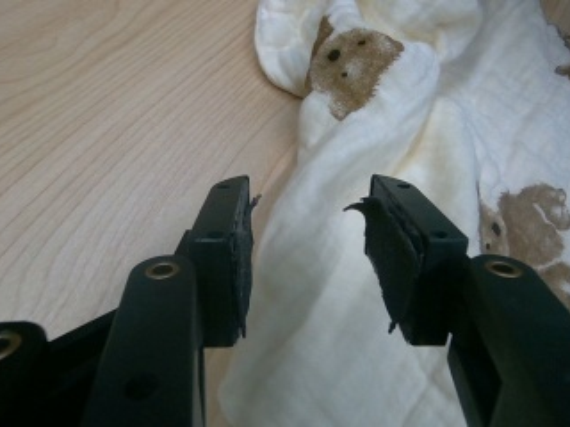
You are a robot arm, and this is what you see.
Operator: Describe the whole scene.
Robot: A rumpled white cloth printed with brown animals lies across the middle and right of a pale wood-grain surface. In the foreground, the two dark jaws of a gripper are open above it, with worn, fraying pads on their inner faces. The left side of the surface is mostly clear.
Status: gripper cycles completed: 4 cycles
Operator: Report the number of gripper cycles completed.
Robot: The gripper has completed 4 cycles.
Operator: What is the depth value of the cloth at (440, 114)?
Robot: 17.0 centimetres.
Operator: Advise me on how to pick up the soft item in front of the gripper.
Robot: Pinch a raised fold of the fabric between the jaws and lift it gently so it doesn't snag.
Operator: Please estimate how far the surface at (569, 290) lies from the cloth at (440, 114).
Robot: 9.2 centimetres.
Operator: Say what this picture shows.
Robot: A black two-jaw gripper is open over a crumpled white cloth with brown animal prints, lying on a light wood-grain surface.
